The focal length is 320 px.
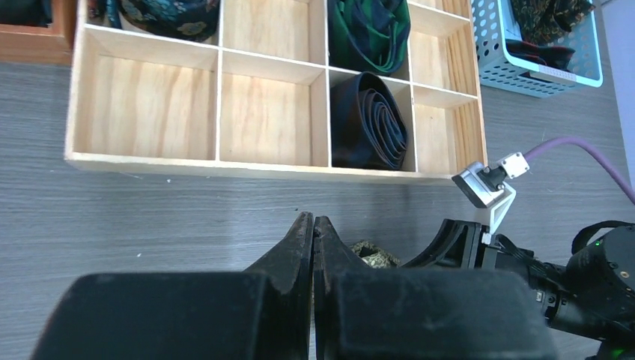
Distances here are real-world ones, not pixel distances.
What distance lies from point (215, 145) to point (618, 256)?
12.39 inches

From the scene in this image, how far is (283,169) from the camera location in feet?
0.997

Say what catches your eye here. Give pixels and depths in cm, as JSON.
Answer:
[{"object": "wooden tray", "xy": [224, 166], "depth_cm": 28.4}]

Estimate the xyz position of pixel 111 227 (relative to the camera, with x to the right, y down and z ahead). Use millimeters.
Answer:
(-184, 41, 287)

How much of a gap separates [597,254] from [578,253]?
0.026m

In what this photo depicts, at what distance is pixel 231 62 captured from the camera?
32.1 centimetres

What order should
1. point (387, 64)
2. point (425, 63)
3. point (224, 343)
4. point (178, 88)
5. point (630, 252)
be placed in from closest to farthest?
1. point (224, 343)
2. point (630, 252)
3. point (178, 88)
4. point (387, 64)
5. point (425, 63)

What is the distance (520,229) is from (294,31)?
16.86 inches

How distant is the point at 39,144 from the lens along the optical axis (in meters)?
0.276

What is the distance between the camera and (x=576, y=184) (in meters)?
0.550

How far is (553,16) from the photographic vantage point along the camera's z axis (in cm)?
50.3

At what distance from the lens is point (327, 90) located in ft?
1.097

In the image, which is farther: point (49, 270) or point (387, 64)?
point (387, 64)

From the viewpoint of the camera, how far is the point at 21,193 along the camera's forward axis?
0.873 feet

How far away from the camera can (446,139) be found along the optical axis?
17.58 inches

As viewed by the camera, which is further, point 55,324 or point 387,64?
point 387,64

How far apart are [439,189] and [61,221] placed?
0.415 metres

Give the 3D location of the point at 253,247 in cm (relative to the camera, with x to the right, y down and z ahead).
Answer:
(-6.5, 6.6, 33.1)
